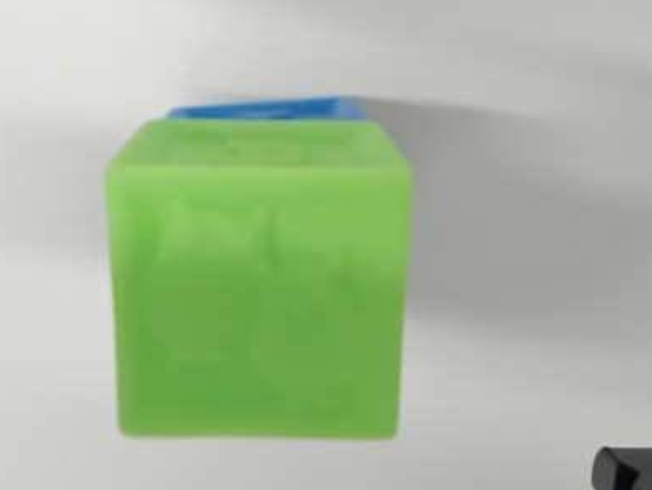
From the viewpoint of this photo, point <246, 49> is 244 mm away.
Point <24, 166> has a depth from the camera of 251 mm.
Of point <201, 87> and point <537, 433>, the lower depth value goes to point <201, 87>.
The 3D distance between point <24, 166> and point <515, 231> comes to 151 mm.
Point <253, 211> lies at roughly 149 mm from the camera.
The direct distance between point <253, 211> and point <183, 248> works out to 14 mm.
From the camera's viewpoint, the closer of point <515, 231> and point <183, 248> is point <183, 248>.
